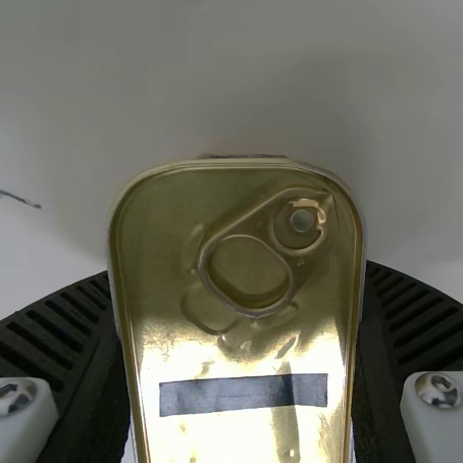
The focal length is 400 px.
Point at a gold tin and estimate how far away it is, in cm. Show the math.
Location: (238, 257)
Endpoints: (117, 323), (357, 323)
Size in the image = 357 − 117 = 240 px
True size ≈ 5.2 cm
Distance = focal length × true size / size in the image = 400 × 5.2 / 240 = 8.7 cm
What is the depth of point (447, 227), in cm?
14.1
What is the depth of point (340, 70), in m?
0.12
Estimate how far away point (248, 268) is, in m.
0.09
